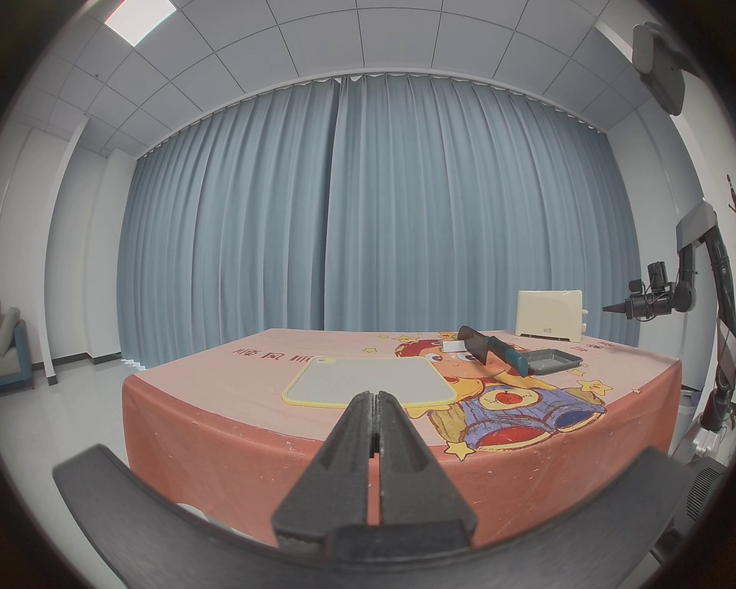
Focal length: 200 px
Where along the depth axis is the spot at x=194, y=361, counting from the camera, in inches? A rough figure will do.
Approximately 13 inches.

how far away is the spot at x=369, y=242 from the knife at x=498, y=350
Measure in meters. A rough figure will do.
Approximately 1.02 meters.

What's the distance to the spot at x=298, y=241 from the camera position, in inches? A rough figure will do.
Approximately 48 inches.

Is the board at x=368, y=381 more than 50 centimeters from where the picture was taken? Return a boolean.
False

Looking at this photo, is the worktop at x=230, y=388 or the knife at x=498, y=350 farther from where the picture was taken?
The knife.

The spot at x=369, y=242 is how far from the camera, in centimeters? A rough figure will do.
Approximately 121 centimeters.

